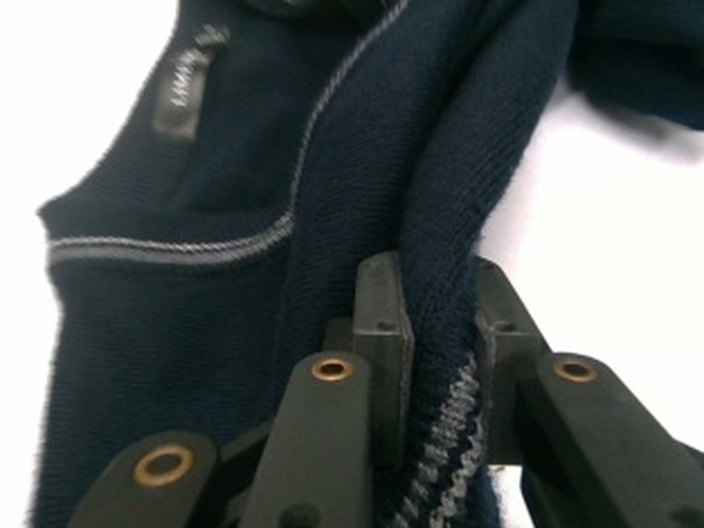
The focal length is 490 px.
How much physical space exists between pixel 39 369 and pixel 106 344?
0.080ft

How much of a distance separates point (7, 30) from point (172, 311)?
175 millimetres

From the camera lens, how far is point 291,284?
12.1cm

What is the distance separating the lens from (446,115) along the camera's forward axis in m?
0.113

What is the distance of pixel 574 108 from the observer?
20.2 centimetres

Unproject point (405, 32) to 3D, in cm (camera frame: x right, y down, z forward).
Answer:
(1.4, -6.0, 12.5)

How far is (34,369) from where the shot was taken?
0.139 m

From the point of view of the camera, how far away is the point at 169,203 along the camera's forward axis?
16.5 cm

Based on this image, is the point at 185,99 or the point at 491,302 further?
the point at 185,99

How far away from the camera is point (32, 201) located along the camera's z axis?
17.2cm

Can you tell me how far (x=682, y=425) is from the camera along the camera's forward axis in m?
0.133

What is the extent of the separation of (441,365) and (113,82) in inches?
7.50

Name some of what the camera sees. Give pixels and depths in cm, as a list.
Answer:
- small label (178, 90): 18.2 cm

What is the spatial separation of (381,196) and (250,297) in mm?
54

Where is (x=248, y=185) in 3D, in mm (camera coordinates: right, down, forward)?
(-35, -27, 167)

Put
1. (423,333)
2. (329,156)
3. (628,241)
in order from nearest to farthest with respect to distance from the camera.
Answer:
(423,333) → (329,156) → (628,241)

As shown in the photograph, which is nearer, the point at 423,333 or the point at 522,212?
the point at 423,333

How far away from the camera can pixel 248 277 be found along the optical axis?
0.144m
